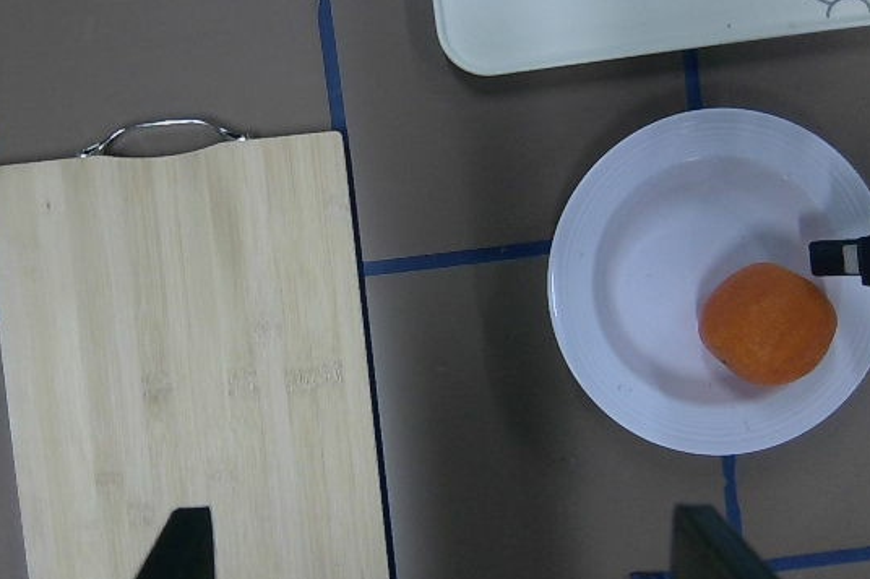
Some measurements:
### Which way and how far, on each of its three axes, should the hand travel to reach the round white plate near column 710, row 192? (Unit: m)
right by 0.205; up by 0.061; forward by 0.348

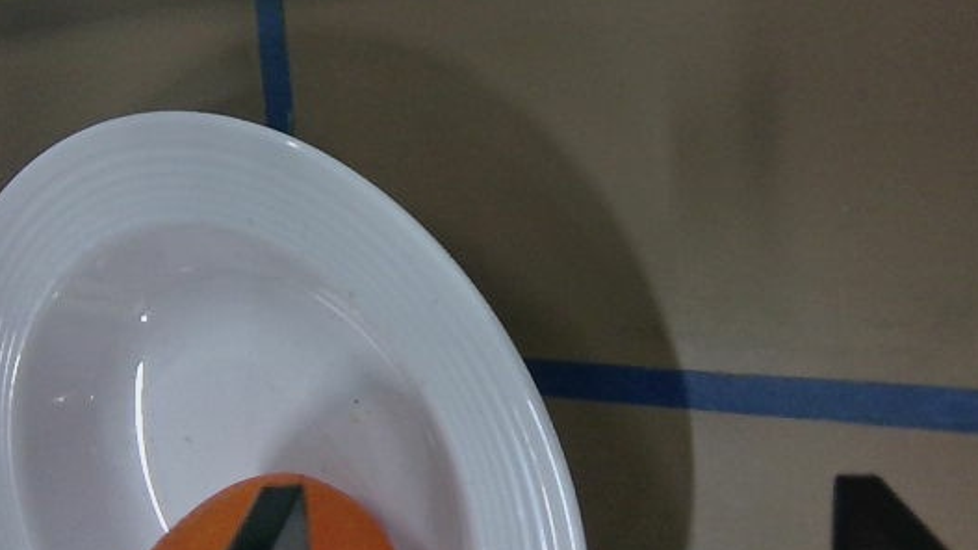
### Which way and how far, on each of its three axes, should the hand travel to reach the round white plate near column 193, row 307? (Unit: m)
left by 0.102; up by 0.012; forward by 0.094

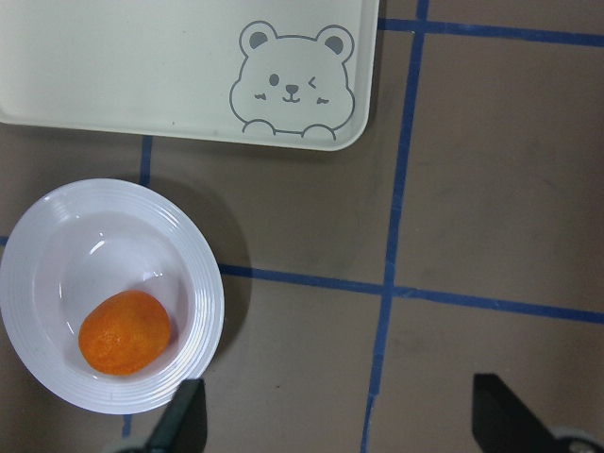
### Which way and how far, on each of its three axes, should the hand travel to reach the round white plate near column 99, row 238? (Unit: m)
left by 0.211; up by 0.017; forward by 0.268

